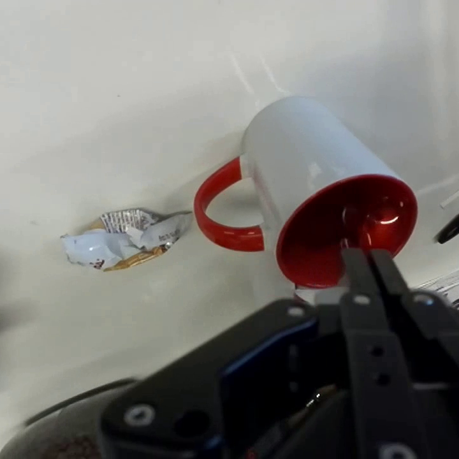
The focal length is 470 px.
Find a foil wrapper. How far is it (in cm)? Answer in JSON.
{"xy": [131, 234], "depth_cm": 32.0}
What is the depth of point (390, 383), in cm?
8.8
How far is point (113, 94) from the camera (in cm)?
28.9
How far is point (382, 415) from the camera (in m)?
0.077
